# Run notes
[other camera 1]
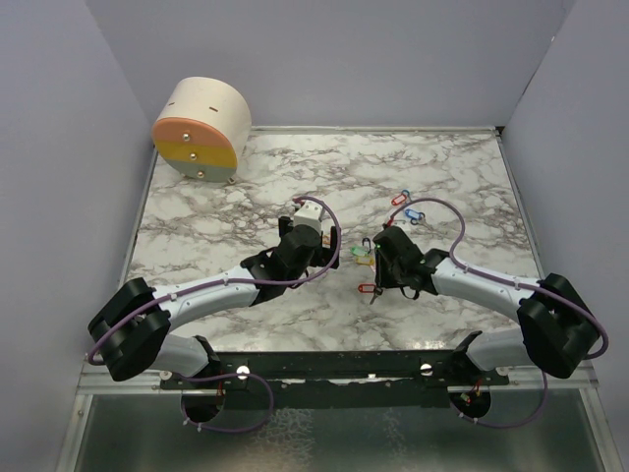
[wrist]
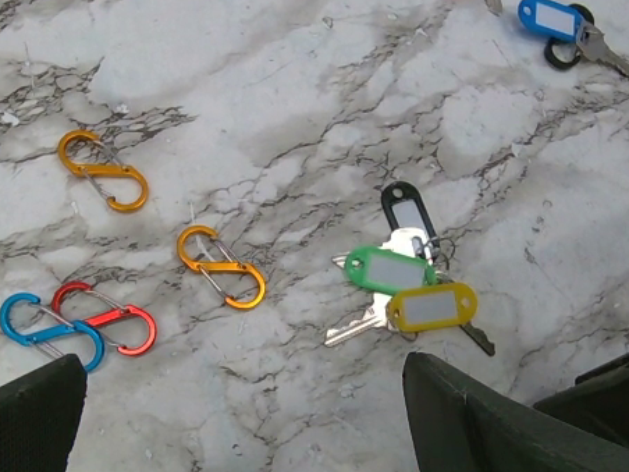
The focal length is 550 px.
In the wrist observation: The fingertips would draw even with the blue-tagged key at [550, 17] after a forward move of twenty-six centimetres.
